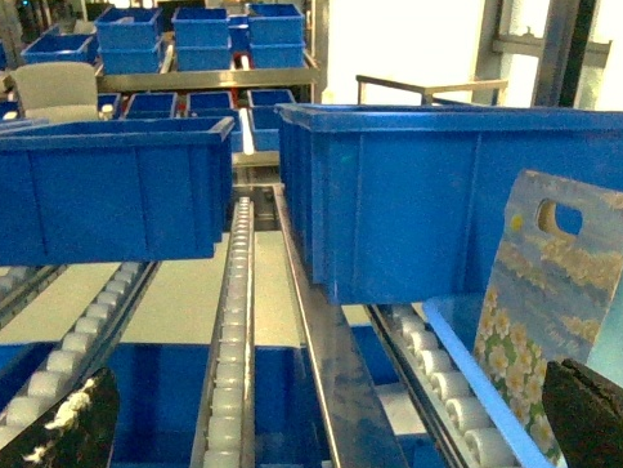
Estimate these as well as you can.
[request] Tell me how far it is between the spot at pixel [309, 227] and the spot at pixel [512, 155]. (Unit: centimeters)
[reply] approx. 19.3 cm
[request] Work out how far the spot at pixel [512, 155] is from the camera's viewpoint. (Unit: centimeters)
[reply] approx. 44.5 cm
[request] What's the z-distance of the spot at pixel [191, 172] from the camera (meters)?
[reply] approx. 0.656 m
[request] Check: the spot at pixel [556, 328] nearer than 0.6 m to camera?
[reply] yes
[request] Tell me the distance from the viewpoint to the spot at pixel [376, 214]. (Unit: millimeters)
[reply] approx. 448 mm
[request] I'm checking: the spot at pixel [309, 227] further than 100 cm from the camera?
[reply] no
